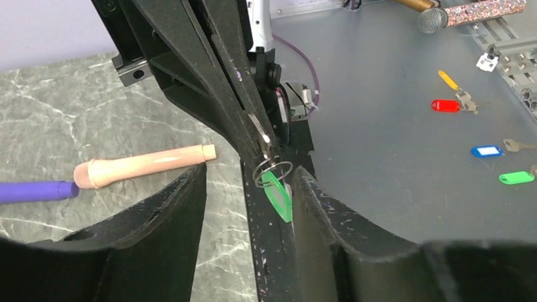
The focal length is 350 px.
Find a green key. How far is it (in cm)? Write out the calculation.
Position in the image: (518, 178)
Opposite edges: (500, 180), (533, 175)
Size in pixels = √((533 − 500)² + (180 − 175)²) = 33 px
Actual size ≈ 5.2 cm
Distance = focal length × actual size / size in pixels = 350 × 5.2 / 33 = 55.2 cm
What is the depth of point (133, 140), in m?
0.64
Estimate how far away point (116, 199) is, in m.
0.58
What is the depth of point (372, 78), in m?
0.67
